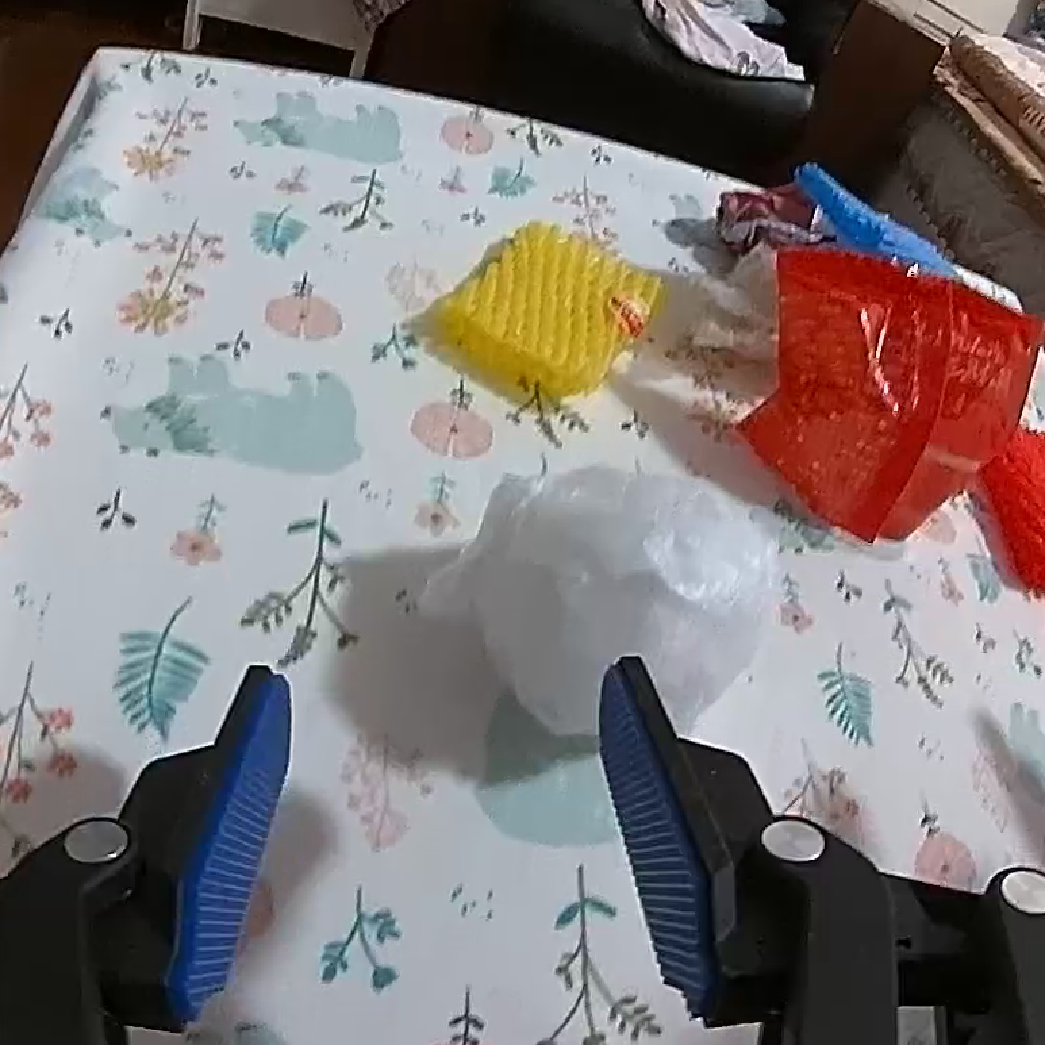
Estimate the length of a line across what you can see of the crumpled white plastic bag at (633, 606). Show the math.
Real span ≈ 6.1 cm
Opposite edges: (485, 509), (739, 676)
Span in the image = √((739 − 485)² + (676 − 509)²) = 304 px
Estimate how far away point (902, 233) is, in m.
0.280
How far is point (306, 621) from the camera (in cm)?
17.9
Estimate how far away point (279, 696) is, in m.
0.116
